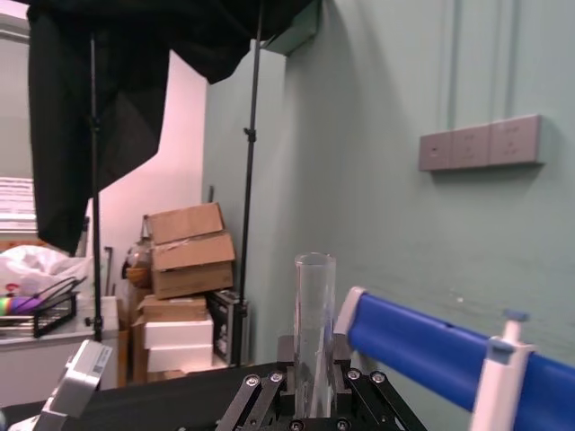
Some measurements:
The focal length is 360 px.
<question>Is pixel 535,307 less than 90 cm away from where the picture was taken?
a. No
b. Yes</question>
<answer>b</answer>
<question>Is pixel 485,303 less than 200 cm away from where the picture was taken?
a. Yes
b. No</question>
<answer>a</answer>
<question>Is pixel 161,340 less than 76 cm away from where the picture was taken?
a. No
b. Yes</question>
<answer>a</answer>
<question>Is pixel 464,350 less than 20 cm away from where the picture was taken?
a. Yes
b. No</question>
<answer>b</answer>
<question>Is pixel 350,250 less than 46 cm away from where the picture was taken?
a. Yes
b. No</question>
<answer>b</answer>
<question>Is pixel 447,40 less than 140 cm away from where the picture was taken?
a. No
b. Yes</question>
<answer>b</answer>
